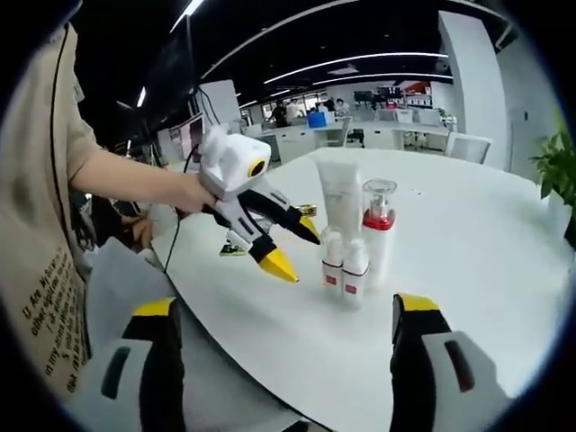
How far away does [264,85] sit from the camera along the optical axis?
444.6cm

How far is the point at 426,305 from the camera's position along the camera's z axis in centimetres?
6.9

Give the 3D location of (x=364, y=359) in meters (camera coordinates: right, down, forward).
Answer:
(0.097, 0.179, 0.171)

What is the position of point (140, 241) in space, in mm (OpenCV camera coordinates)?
(-1348, 239, 1375)

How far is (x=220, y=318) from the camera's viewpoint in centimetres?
27.2

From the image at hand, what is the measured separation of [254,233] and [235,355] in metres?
0.181

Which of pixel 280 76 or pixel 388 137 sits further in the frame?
pixel 280 76

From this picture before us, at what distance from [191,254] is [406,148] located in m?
4.355

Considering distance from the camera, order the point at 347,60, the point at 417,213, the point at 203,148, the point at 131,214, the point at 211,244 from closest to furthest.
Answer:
the point at 203,148 → the point at 417,213 → the point at 211,244 → the point at 131,214 → the point at 347,60

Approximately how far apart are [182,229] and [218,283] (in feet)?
1.138

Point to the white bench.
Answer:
(503, 233)

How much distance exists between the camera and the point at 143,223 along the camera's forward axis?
4.696 ft

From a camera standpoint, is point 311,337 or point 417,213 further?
point 417,213

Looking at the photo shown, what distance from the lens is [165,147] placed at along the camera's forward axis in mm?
3932

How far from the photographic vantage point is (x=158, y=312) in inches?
2.93

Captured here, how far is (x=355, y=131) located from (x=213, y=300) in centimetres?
267.5

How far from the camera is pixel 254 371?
18.5 centimetres

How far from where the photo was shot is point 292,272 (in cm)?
21.6
